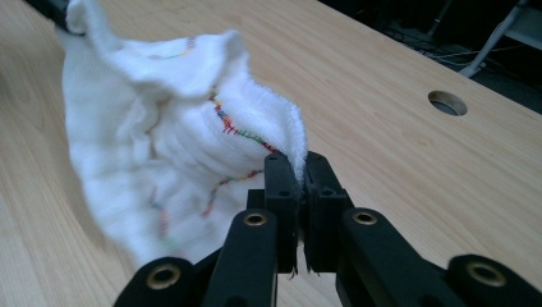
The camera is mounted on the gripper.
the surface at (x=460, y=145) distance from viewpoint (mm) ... 307
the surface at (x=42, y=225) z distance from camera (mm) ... 201
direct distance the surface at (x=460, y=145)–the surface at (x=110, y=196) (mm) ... 344
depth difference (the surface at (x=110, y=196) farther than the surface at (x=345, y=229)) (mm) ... 121
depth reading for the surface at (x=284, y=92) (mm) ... 332
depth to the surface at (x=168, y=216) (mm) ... 189
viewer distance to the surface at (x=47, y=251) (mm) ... 191
